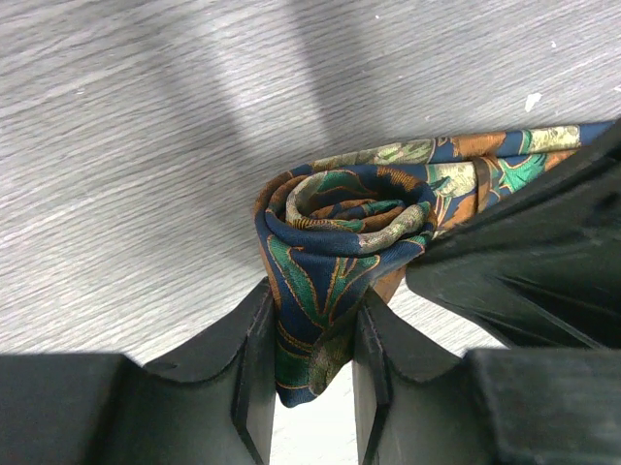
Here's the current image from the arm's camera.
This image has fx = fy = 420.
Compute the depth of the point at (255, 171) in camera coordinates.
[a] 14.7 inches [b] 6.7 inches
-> [b]
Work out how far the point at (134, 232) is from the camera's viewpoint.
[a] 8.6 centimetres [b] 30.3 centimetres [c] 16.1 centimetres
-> [c]
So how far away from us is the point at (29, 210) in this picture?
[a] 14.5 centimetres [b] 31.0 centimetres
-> [a]
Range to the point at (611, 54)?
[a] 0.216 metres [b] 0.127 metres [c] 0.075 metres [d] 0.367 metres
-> [a]
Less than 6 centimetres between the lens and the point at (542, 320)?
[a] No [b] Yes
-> [a]
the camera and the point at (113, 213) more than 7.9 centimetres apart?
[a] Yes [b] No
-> [a]
